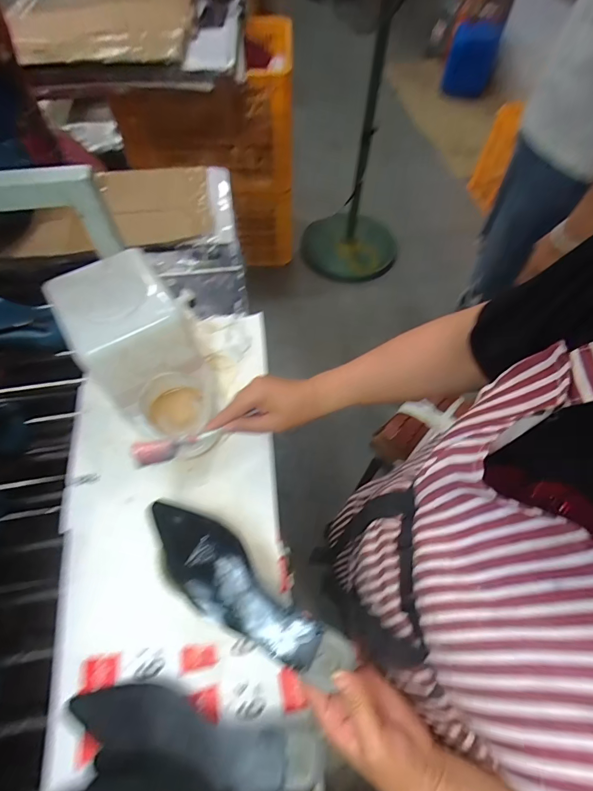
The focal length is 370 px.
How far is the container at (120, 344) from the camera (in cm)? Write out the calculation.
Opposite edges: (98, 260), (179, 438)
Actual size ≈ 26.4 cm
Size in the image = √((179 - 98)² + (438 - 260)²) = 196 px
Depth = focal length × actual size / size in the image = 370 × 26.4 / 196 = 49.8 cm
